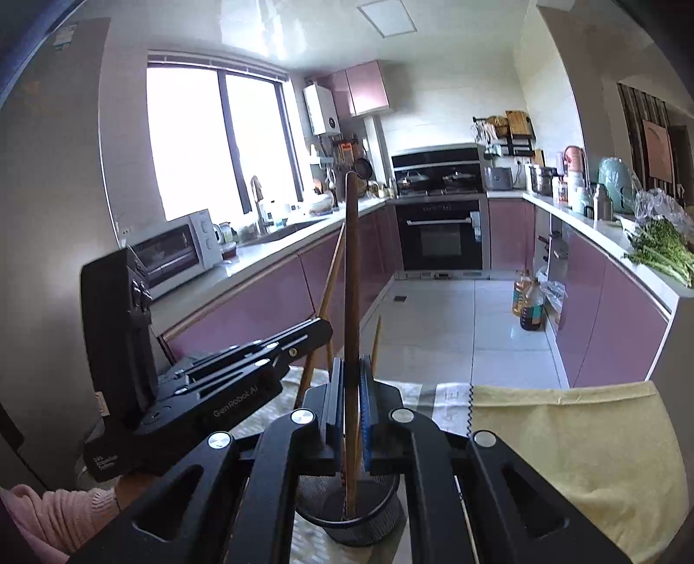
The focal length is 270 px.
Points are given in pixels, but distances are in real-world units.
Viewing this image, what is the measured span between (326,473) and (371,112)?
9.564ft

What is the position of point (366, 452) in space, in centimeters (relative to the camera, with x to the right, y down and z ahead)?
(0.5, 4.6, 7.1)

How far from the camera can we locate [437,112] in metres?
2.13

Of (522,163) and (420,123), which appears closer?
(522,163)

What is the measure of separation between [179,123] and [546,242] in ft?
8.21

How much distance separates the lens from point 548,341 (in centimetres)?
132.1

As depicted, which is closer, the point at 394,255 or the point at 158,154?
the point at 158,154

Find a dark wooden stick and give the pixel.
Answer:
[352, 269]

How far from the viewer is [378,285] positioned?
219.2 centimetres

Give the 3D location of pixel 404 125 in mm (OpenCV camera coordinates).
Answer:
(587, -1859, 2342)

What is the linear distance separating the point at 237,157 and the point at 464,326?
2008 millimetres

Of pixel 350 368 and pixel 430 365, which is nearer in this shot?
pixel 350 368

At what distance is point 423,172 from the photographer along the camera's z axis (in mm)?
2276

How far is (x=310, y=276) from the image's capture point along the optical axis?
1296mm

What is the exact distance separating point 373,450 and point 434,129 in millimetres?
2955

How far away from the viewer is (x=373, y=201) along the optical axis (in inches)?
90.95

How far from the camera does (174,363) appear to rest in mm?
621

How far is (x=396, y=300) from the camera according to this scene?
225.8 cm
